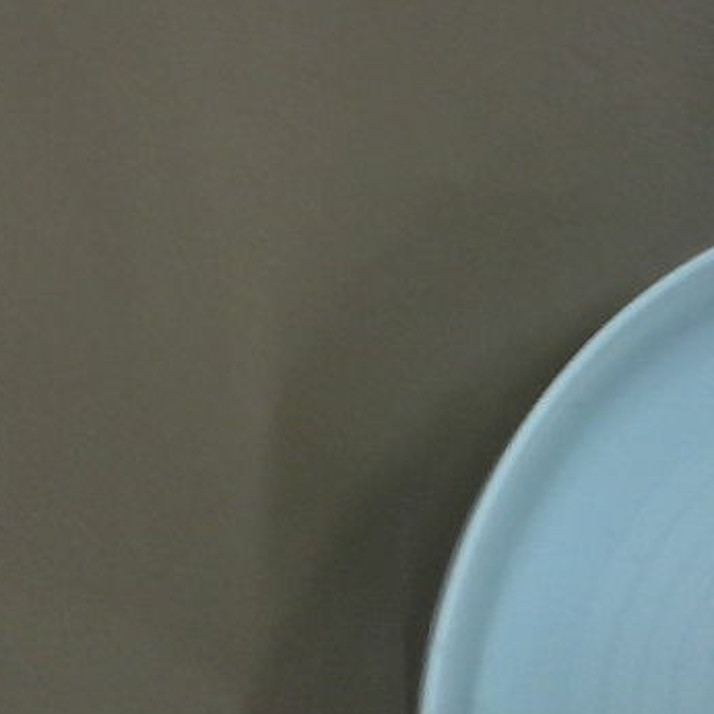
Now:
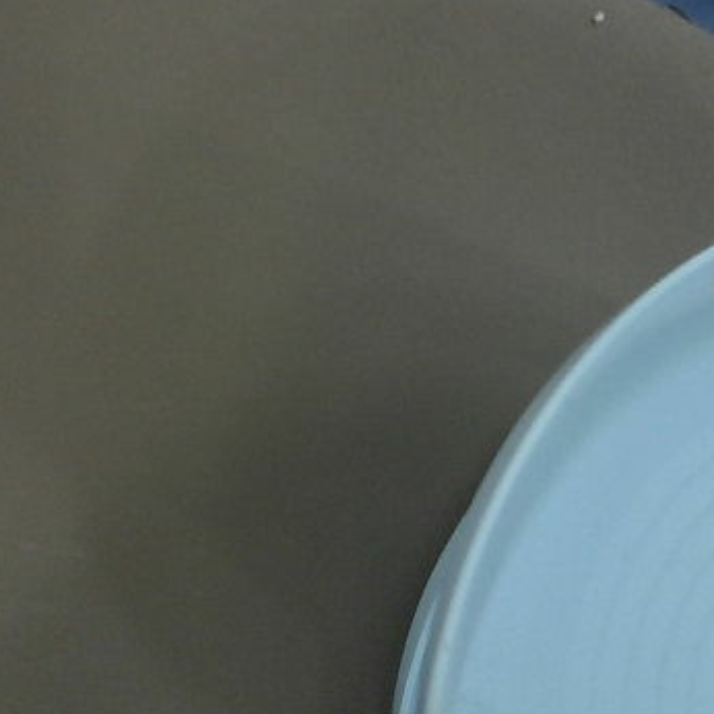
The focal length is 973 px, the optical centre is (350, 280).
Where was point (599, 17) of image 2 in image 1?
out of view
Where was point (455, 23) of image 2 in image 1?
out of view
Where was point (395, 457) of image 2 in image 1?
out of view
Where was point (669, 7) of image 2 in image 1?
out of view
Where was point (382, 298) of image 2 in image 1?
out of view
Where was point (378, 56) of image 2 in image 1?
out of view
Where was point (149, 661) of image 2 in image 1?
out of view
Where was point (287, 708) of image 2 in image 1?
out of view
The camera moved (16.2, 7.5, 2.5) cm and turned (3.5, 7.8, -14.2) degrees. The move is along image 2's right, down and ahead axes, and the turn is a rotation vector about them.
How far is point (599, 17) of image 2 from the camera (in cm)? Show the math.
Match in image 1: out of view, so can't triangulate
Depth by eye ≈ 24.9 cm
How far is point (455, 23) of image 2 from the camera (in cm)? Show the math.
Match in image 1: out of view, so can't triangulate
Depth by eye ≈ 23.4 cm
